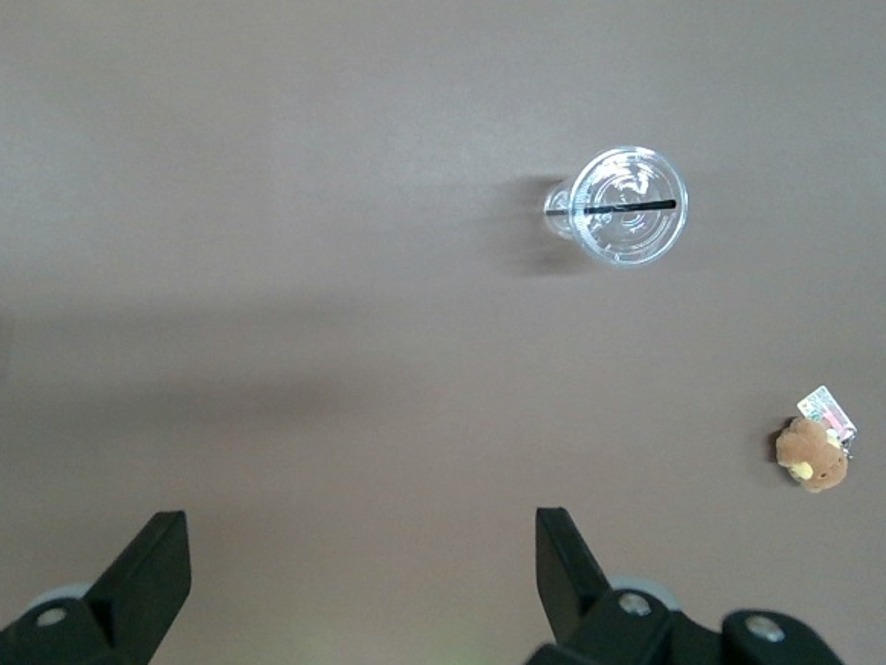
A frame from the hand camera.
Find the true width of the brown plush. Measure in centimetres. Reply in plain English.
7.5cm or so.
